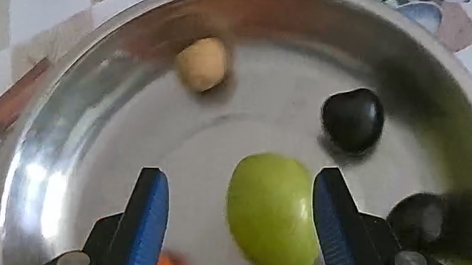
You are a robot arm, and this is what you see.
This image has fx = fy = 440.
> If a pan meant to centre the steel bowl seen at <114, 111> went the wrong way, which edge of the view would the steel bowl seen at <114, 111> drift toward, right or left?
left
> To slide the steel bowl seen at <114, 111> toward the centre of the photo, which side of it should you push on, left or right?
left
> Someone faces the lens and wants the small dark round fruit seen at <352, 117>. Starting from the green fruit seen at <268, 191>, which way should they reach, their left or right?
left
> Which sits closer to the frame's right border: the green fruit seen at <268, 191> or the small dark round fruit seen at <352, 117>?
the small dark round fruit
